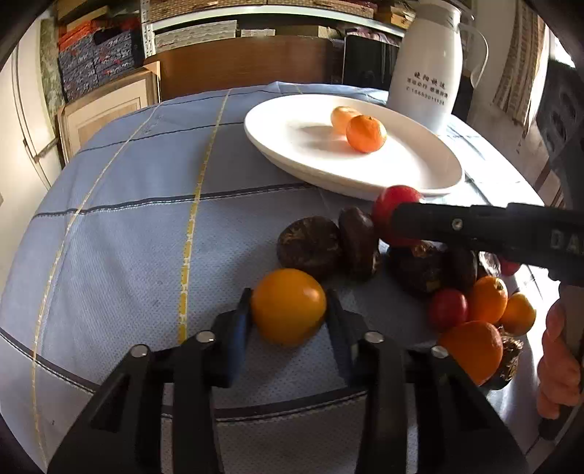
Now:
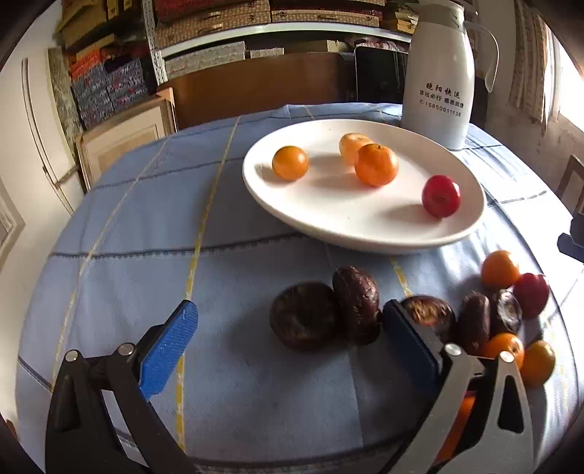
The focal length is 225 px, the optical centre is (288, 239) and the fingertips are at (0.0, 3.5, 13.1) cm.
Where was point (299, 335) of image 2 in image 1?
[307, 262]
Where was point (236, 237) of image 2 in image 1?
[235, 186]
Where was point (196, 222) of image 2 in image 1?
[194, 174]
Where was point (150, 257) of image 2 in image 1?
[147, 205]
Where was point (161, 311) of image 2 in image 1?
[160, 253]
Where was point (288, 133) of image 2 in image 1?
[282, 102]
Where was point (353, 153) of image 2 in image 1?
[344, 123]
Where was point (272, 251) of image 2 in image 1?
[272, 198]
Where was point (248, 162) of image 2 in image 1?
[248, 121]
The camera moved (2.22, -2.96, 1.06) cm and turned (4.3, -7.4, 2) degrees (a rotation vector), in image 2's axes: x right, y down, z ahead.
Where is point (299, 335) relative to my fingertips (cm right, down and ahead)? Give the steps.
In image 1: (307, 262)
Lens distortion: too large to triangulate
Depth ≈ 11.0 cm
Right of the camera ≈ 0.6 cm
Down from the camera ≈ 5.0 cm
Offset = (right, down, depth) - fingertips = (0.6, 5.0, 11.0) - (0.0, 3.5, 13.1) = (0.6, 1.5, -2.1) cm
Between the fingers? yes
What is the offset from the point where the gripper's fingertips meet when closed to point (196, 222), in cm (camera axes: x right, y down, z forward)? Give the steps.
In image 1: (194, 174)
Lens distortion: too large to triangulate
Depth ≈ 20.8 cm
Right of the camera ≈ -9.1 cm
Down from the camera ≈ -1.7 cm
Offset = (right, down, depth) - fingertips = (-9.1, -1.7, 20.8) - (0.0, 3.5, 13.1) = (-9.1, -5.2, 7.7) cm
Between the fingers? no
